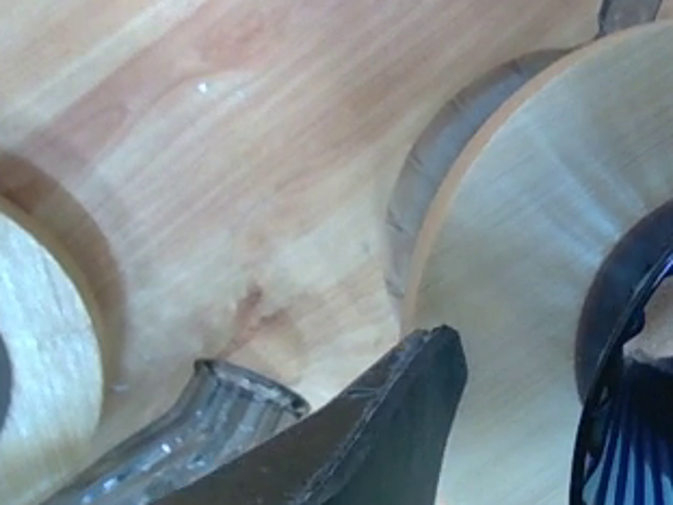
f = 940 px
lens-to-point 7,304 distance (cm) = 23.9
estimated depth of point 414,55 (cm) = 25.4
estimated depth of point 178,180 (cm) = 25.9
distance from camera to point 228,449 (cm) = 24.3
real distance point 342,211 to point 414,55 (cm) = 4.7
